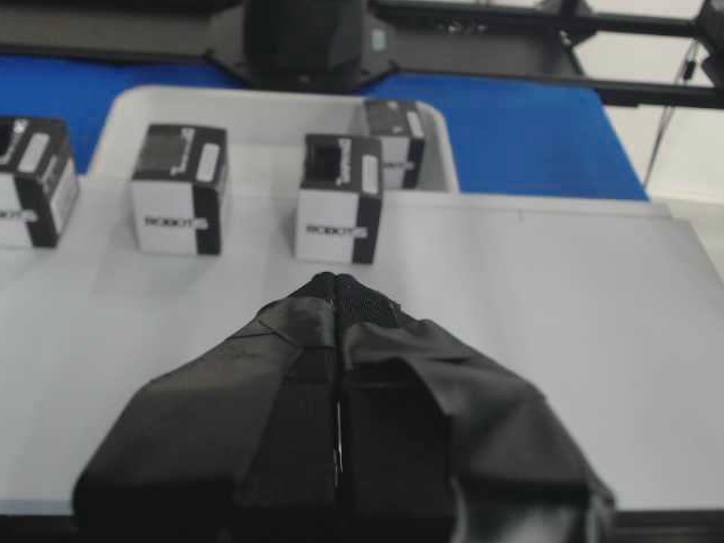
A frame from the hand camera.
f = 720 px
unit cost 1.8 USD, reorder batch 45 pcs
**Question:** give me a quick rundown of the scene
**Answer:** A black gripper with its fingers together points out over a white tabletop. Several small black and white boxes sit toward the far side, one of them in a white bin. Behind that there's a blue surface and some dark frame bars.

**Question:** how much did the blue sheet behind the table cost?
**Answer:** can't tell from the photo

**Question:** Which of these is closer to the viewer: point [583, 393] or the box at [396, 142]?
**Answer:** Point [583, 393] is nearer.

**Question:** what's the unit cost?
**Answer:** 1.8 USD

